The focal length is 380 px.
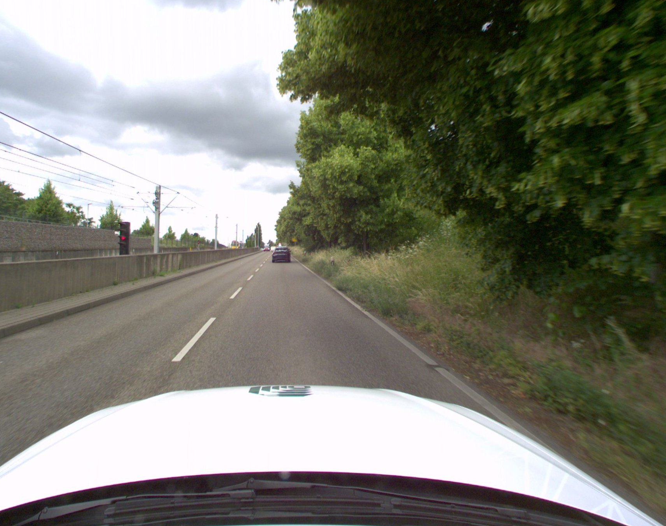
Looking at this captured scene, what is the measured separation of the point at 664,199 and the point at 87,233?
32580 mm

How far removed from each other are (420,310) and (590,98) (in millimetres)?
4700

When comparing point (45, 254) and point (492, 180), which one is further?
point (45, 254)

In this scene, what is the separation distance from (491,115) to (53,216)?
41232mm

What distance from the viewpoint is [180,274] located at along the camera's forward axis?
1832cm

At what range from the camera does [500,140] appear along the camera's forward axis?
4.72 m

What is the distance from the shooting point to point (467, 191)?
203 inches

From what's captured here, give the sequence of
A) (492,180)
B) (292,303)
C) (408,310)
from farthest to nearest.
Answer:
1. (292,303)
2. (408,310)
3. (492,180)

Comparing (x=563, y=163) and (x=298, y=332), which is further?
(x=298, y=332)

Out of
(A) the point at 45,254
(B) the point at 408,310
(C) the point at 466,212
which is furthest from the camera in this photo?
(A) the point at 45,254

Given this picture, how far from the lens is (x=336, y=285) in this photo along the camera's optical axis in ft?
43.4

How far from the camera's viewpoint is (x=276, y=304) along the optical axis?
10009mm

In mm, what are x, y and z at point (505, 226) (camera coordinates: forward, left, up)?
(6087, -2502, 553)

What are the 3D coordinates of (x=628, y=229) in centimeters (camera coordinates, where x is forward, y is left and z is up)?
(355, -240, 29)

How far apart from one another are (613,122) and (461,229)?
386cm

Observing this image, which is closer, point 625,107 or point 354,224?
point 625,107

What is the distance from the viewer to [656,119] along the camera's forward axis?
316 cm

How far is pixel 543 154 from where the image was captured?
13.3ft

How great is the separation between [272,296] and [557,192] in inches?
337

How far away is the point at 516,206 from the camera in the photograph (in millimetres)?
5005

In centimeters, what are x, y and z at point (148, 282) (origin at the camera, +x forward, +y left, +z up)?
(1404, 734, -77)

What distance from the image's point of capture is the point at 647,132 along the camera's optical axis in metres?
3.33

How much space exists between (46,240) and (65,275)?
17164 mm
